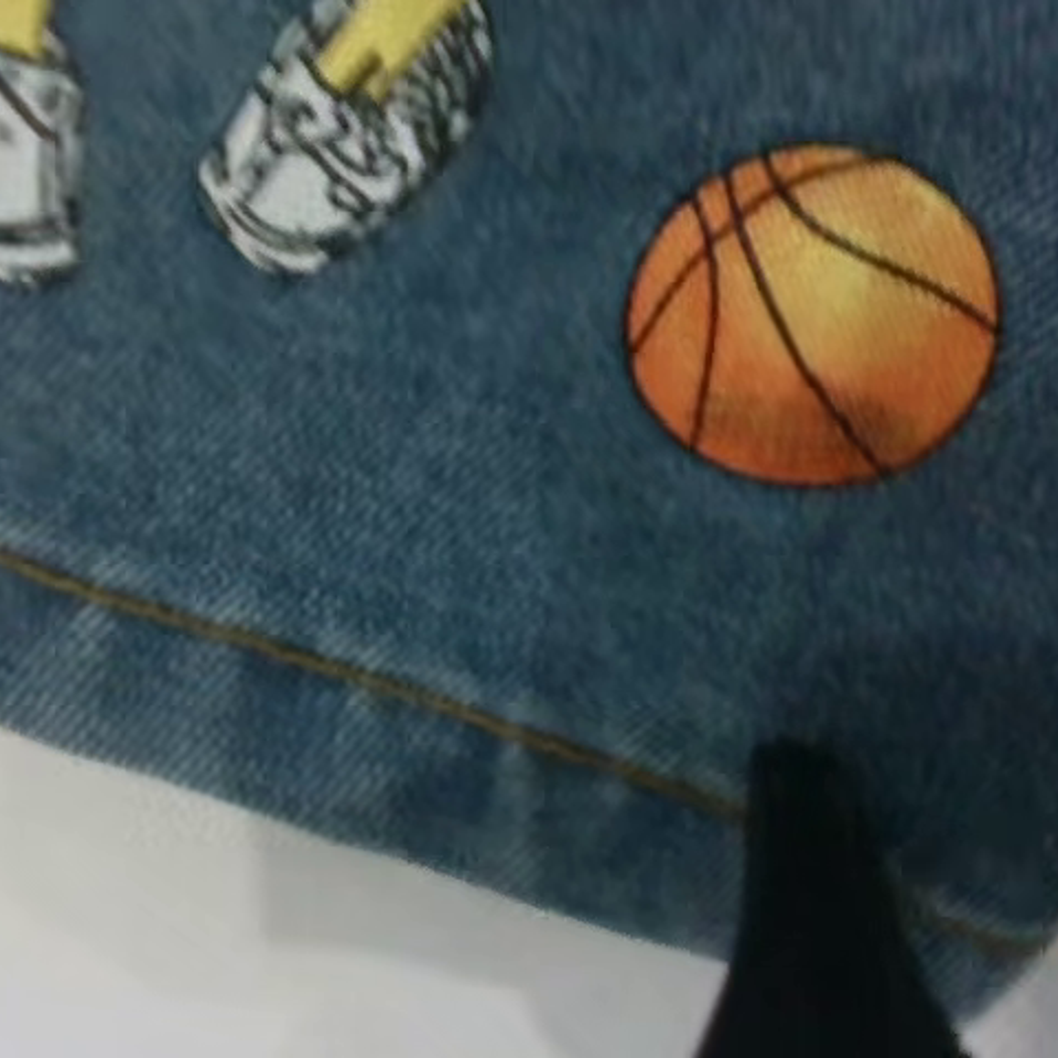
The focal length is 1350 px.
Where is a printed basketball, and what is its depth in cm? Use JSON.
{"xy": [816, 303], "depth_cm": 10.6}
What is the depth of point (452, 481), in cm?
11.5
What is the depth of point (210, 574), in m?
0.118
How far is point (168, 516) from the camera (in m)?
0.117
